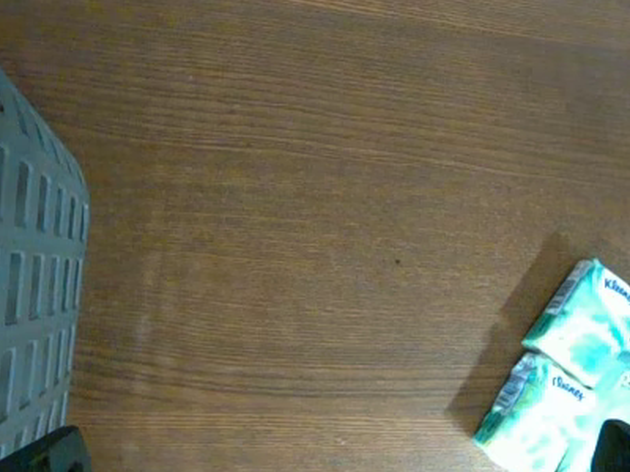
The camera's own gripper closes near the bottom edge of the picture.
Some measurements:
Input: Does the snack bag at (597, 310) appear on the right-hand side relative to the gripper?
Output: yes
Input: 9 cm forward along the gripper axis — would that still leave it short of the snack bag at (597, 310)?
Output: yes
